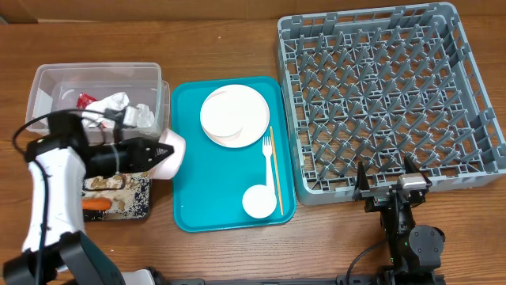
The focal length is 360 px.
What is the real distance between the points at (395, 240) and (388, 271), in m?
0.06
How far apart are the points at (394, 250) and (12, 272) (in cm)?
59.4
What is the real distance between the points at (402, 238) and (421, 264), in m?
0.06
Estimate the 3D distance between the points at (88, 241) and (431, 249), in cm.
51.2
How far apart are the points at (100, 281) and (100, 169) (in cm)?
27.4
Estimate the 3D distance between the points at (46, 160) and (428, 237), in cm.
60.8
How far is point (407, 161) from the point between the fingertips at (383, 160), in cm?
4.8
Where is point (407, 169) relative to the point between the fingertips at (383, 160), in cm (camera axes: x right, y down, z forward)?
5.0, 2.0, -0.3
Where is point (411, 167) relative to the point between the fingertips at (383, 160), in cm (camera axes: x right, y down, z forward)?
4.8, 1.3, -2.6
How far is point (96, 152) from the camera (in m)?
0.65
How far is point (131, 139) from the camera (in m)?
0.66
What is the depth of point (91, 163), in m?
0.64
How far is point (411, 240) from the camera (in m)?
0.59
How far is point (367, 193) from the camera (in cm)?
69.4
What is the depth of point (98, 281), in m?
0.42
